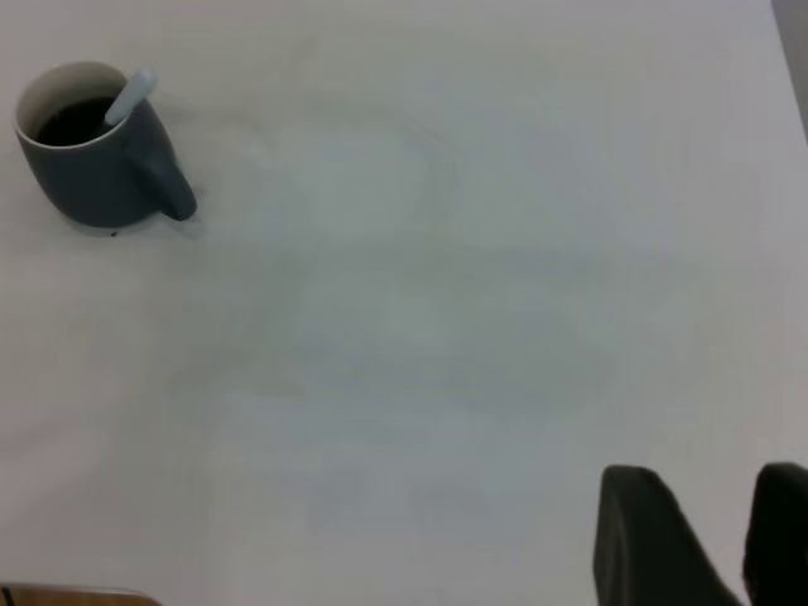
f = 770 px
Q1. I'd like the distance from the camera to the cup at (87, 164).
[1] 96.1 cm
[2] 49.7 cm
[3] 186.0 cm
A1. [2]

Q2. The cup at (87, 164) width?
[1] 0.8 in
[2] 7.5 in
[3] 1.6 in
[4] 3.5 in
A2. [4]

